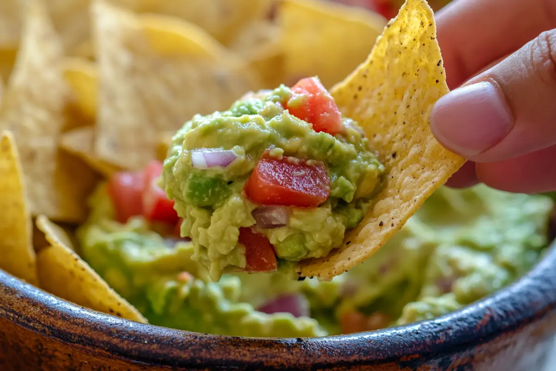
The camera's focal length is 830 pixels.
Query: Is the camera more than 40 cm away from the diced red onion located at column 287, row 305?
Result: Nope.
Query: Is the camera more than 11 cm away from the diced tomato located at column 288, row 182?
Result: Yep.
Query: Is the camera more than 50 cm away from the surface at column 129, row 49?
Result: Nope.
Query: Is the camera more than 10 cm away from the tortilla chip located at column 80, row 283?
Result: Yep.
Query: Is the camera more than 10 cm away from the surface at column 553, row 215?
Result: Yep.
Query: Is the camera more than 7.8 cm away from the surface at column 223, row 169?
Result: Yep.
